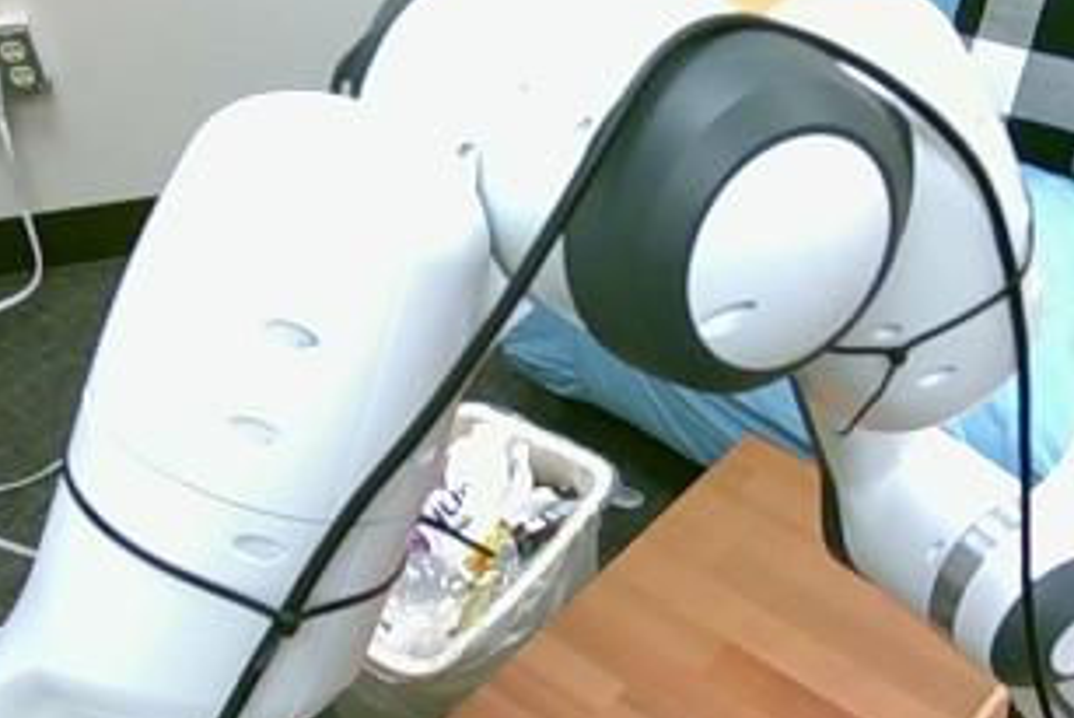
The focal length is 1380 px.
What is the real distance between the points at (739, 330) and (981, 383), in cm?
18.9
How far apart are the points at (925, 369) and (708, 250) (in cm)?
18.6
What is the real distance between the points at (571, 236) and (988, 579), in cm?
39.0
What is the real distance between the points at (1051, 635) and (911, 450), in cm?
13.0
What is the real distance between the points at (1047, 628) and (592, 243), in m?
0.40
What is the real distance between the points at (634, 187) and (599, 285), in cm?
3.1
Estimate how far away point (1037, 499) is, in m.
0.72
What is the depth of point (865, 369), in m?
0.54
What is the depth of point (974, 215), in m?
0.49
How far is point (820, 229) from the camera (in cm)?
38.2
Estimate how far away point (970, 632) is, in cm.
71.9
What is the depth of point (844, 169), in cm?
38.3
